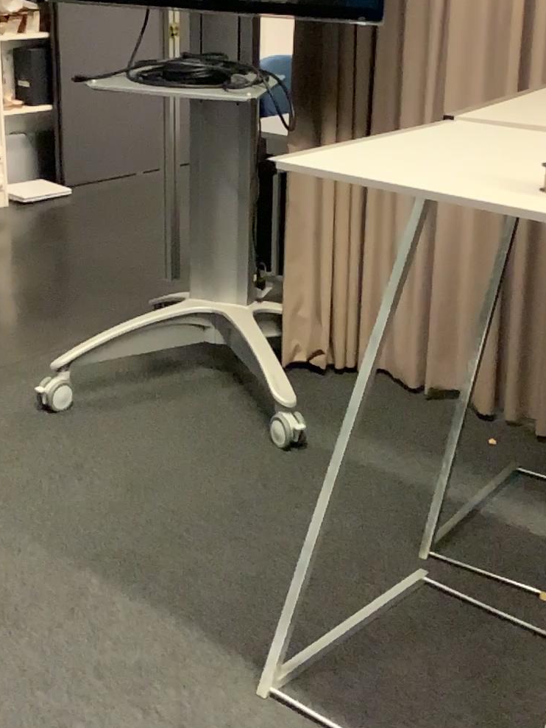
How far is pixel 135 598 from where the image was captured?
8.93ft

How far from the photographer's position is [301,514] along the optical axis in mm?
3138

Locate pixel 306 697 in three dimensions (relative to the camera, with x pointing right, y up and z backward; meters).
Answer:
(0.07, -0.66, -2.40)

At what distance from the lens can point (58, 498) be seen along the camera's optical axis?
10.3 ft

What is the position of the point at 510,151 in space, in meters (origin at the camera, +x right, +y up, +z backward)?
(0.43, 0.38, -2.09)

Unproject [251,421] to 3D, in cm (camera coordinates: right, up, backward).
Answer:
(-7, -18, -366)

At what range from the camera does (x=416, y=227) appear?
3659 mm

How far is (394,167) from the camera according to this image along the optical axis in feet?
6.53

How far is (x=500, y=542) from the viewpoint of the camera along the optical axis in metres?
2.99

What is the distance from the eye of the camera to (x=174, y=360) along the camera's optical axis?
405cm

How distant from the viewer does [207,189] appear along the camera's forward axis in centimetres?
382

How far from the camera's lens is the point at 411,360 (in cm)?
384

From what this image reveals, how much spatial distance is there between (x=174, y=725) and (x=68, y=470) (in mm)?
1126
